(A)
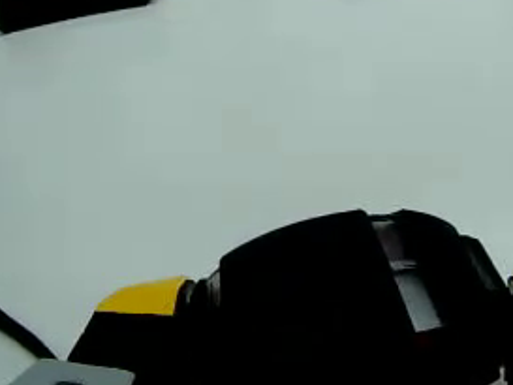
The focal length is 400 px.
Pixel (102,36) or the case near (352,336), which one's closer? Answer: The case near (352,336).
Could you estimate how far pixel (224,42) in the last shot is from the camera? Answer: 13.8 inches.
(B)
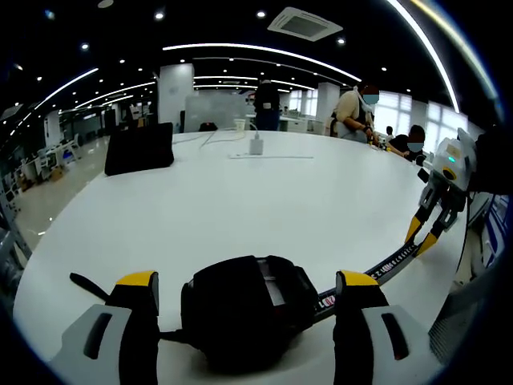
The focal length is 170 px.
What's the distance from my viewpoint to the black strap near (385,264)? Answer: 6.1 inches.
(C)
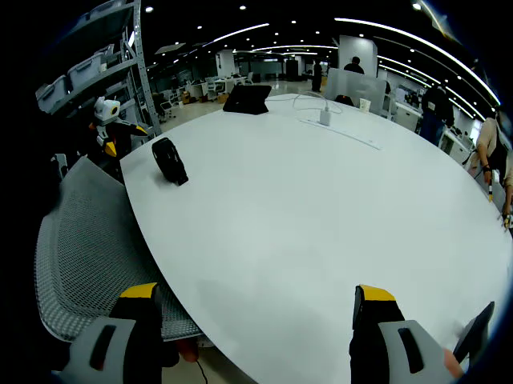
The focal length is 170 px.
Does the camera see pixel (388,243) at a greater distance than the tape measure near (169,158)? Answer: Nope.
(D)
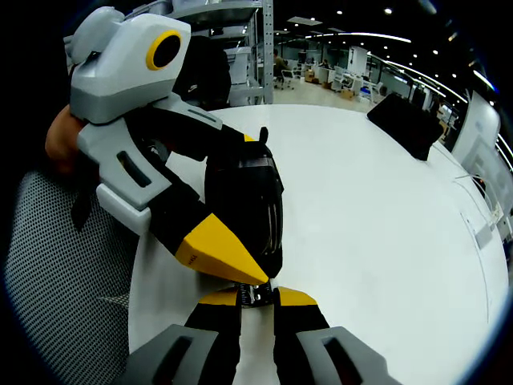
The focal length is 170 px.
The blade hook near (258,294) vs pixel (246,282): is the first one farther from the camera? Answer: Yep.
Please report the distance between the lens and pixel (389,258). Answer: 5.3 inches.
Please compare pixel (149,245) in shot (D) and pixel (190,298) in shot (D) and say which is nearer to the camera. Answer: Pixel (190,298) in shot (D).
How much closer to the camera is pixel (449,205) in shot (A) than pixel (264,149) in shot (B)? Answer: 18.3 inches.
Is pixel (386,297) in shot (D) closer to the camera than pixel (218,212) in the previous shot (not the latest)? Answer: Yep.
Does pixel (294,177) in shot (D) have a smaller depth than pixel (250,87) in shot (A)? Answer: Yep.
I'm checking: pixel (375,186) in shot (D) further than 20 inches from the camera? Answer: Nope.
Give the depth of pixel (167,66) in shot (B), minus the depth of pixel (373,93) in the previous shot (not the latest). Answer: 111.7 inches.
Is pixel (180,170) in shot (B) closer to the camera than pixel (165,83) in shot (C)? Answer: Yep.
